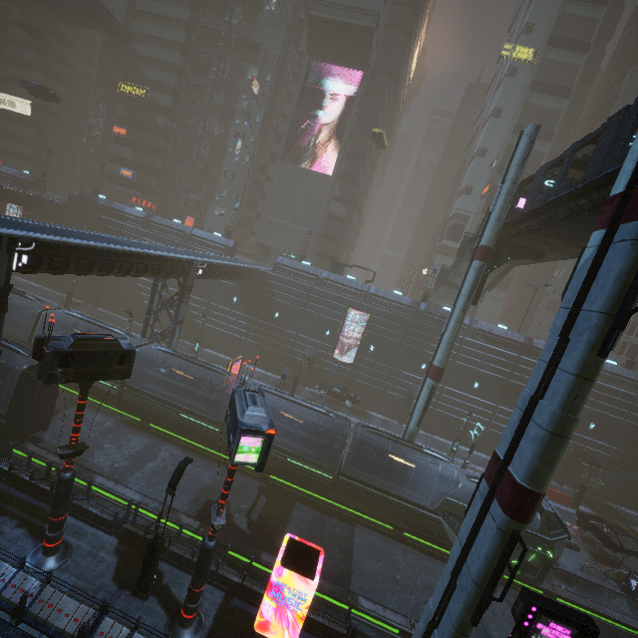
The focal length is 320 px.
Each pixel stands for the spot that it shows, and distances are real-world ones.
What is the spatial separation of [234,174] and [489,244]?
42551 millimetres

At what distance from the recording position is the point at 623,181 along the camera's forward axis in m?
9.50

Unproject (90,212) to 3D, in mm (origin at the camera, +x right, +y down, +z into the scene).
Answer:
(-30055, -13947, 41906)

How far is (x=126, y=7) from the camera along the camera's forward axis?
163 feet

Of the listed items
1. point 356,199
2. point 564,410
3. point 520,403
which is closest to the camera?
point 564,410

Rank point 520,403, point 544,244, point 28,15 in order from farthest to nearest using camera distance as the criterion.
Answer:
1. point 28,15
2. point 544,244
3. point 520,403

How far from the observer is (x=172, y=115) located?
50219mm

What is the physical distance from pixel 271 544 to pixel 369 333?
23.6 meters

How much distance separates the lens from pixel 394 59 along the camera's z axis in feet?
152

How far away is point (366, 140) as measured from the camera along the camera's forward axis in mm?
48625

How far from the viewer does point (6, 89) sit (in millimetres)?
55406

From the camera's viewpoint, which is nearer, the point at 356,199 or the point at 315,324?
the point at 315,324

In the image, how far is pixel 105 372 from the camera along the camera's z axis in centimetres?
1172

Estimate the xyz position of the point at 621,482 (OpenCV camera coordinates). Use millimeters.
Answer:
(32217, 17462, 33969)

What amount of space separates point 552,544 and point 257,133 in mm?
57176

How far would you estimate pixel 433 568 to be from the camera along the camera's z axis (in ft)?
65.2

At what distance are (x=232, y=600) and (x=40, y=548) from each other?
811 cm

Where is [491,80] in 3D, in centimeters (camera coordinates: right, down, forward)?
(3436, -4743, 6338)

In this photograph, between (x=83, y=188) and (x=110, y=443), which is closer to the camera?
(x=110, y=443)

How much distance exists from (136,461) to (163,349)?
7.56m

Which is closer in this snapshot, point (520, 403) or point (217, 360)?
point (520, 403)

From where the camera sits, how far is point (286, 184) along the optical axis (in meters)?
48.0

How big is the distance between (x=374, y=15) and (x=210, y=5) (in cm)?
2602
